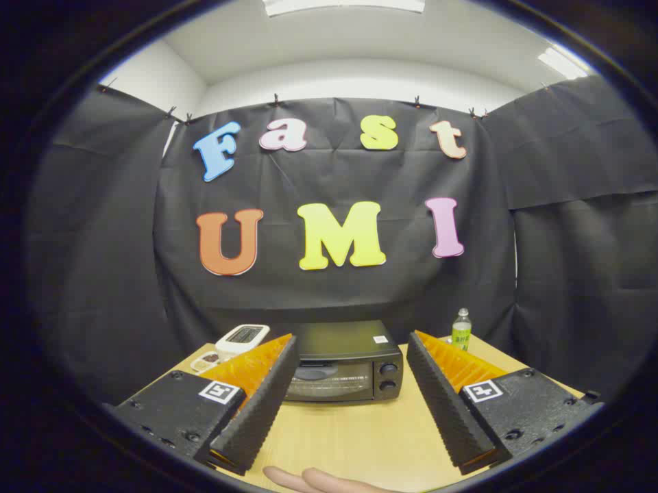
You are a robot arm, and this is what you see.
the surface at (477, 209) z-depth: 0.868 m.
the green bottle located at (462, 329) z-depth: 0.524 m.
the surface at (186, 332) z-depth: 0.808 m.
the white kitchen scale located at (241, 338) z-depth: 0.565 m.
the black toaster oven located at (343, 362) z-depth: 0.390 m.
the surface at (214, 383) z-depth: 0.067 m.
